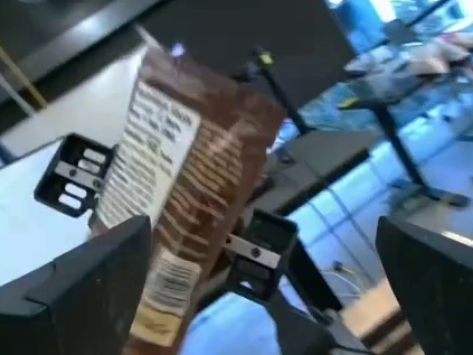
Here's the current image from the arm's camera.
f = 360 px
- Compute the x-y correction (tool frame, no approach) needed to point the gripper at the brown packet. I need it in mm. Number only. Positive means left and down.
= (24, -19)
- In the approach direction, what's the distance between the fingertips and the brown packet? I need it in mm. Number only.
= 58
